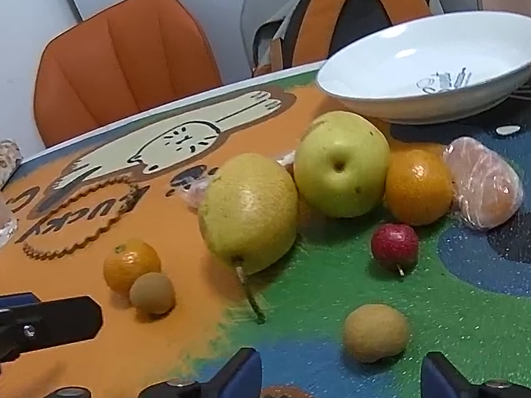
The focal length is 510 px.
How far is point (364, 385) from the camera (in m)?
0.213
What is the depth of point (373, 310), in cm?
21.4
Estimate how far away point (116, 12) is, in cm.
109.7
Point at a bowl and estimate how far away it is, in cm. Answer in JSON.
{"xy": [437, 64], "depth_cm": 45.0}
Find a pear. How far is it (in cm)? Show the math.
Location: (248, 221)
Edge pixels: (198, 211), (289, 248)
Span in the image = √((289 - 198)² + (248 - 211)²) = 98 px
True span ≈ 5.5 cm
Depth = focal length × true span / span in the image = 510 × 5.5 / 98 = 28.6 cm
